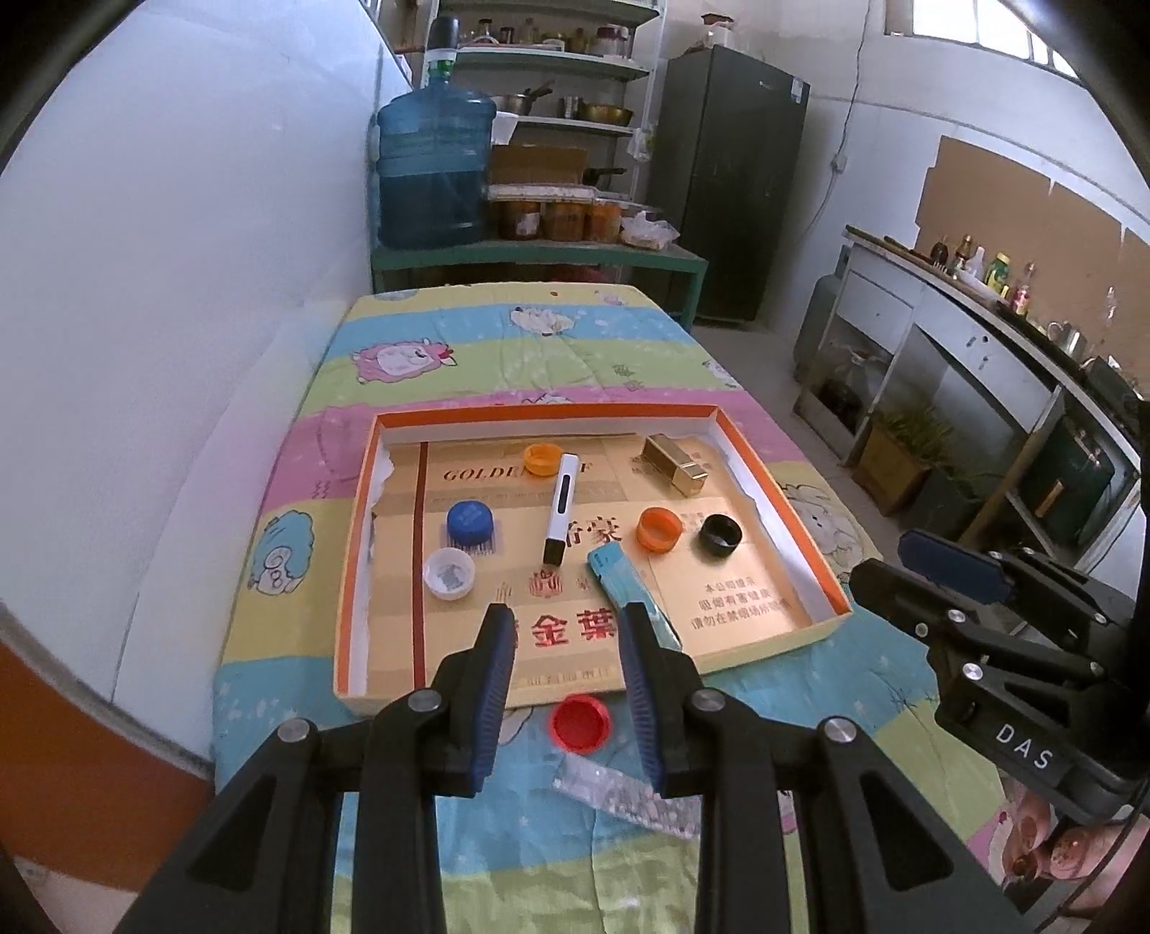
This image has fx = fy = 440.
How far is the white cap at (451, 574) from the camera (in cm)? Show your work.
Actual span ~ 3.1 cm
Opposite edges: (423, 570), (474, 578)
Span in pixels = sqrt((474 - 423)**2 + (578 - 570)**2) = 52 px
Distance from the camera = focal length * actual span / span in pixels = 440 * 3.1 / 52 = 26.2 cm
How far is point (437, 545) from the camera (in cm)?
27.1
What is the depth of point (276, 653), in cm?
20.6
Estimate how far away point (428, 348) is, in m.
0.481
